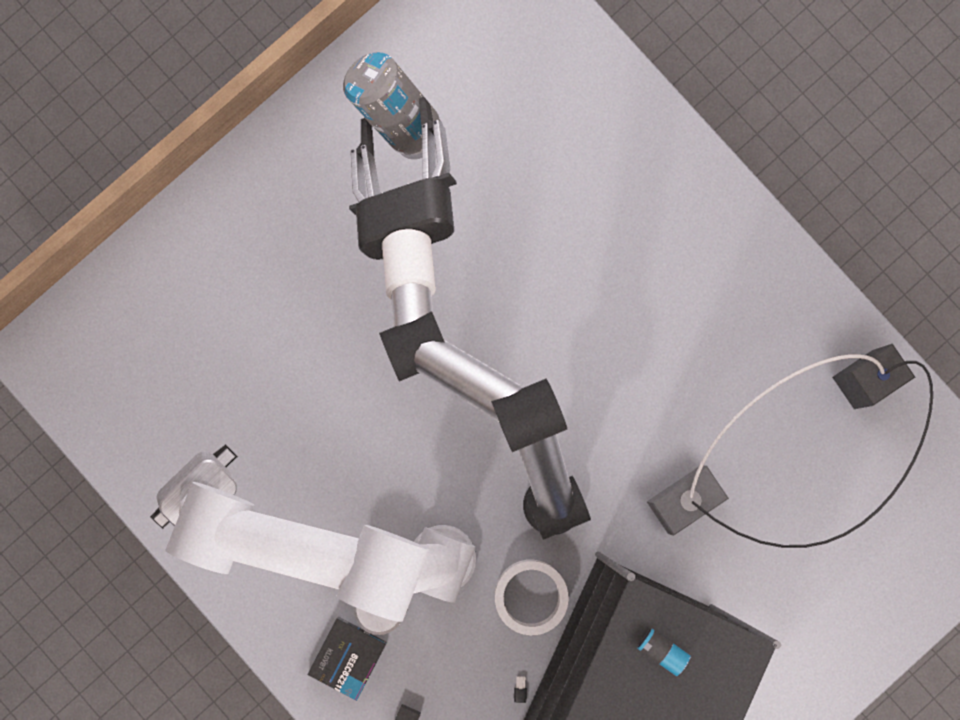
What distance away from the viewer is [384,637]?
2.150m

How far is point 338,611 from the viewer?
84.75 inches

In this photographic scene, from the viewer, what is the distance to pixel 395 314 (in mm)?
1814

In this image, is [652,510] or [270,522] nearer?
[270,522]

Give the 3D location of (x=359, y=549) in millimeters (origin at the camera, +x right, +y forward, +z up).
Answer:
(-117, 1536, -184)

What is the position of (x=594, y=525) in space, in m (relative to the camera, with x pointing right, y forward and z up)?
(0.157, 2.160, -0.226)

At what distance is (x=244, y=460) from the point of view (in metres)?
2.168

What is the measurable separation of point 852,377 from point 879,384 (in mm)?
35

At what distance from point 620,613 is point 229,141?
3.032 feet

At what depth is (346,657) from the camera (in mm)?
2120

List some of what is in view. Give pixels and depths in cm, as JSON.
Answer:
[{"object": "jar", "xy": [387, 101], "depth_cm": 189.5}]

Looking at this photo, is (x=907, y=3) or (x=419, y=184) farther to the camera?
(x=907, y=3)

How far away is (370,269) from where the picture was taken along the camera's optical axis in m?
2.187

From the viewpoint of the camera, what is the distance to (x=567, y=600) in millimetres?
2105

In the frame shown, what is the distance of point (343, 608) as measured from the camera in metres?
2.153

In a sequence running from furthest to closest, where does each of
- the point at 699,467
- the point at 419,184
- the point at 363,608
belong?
the point at 699,467, the point at 419,184, the point at 363,608

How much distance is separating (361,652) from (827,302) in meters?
0.797

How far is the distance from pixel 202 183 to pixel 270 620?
0.610m
